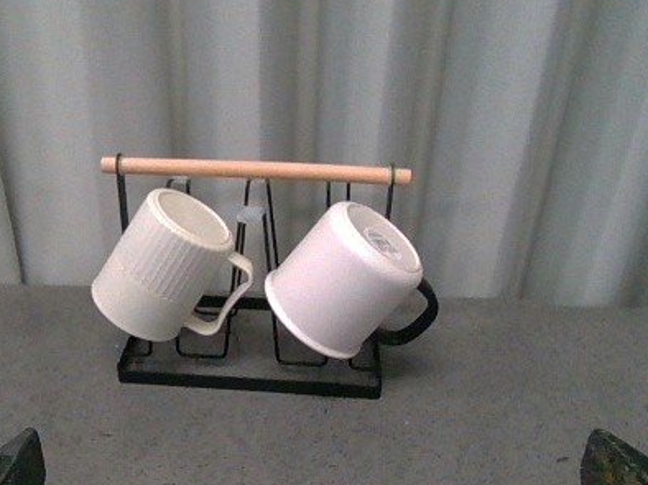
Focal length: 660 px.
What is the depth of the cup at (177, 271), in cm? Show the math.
True size: about 11.5 cm
Edges: (137, 335), (215, 213)
Size in pixels = sqrt((215 - 137)^2 + (335 - 213)^2) = 145 px
Depth = focal length * true size / size in pixels = 660 * 11.5 / 145 = 52.3 cm
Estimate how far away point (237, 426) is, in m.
0.521
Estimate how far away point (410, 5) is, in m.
0.572
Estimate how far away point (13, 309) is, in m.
0.675
